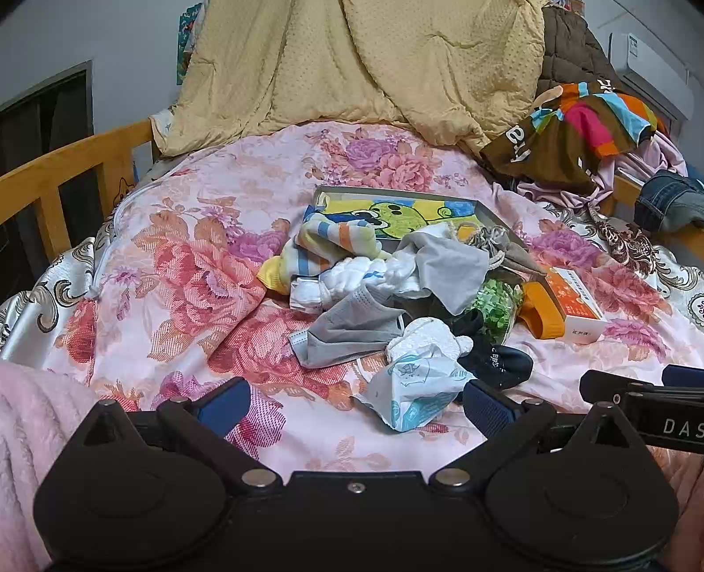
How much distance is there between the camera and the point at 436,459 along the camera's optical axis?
0.615ft

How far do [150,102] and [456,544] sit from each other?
1599 millimetres

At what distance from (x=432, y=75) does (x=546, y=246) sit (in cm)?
74.3

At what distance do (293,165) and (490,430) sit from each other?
2.324 ft

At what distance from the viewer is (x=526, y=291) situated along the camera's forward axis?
386 mm

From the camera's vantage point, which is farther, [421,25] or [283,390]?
[421,25]

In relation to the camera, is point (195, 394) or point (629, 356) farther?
point (629, 356)

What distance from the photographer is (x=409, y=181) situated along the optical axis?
77.5cm

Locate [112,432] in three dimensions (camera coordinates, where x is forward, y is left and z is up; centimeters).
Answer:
(7.2, 7.2, -4.2)

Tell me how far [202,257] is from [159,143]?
52.7cm

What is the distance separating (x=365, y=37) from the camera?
870mm

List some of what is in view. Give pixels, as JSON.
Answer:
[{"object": "blue denim garment", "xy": [671, 204]}]

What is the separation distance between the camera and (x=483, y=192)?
0.781 meters

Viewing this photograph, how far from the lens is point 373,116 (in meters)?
0.841

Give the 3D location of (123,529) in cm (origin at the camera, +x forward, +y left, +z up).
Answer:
(3.4, 4.0, -4.1)

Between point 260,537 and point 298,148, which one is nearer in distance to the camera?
point 260,537

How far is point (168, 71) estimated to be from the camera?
1.015 metres

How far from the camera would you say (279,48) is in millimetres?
843
